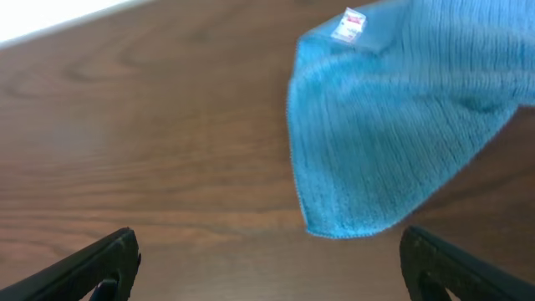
In the end effector's own frame, reaching the blue cloth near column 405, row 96 takes a move of 11.9 cm to the right, 1.7 cm up and 15.7 cm forward.
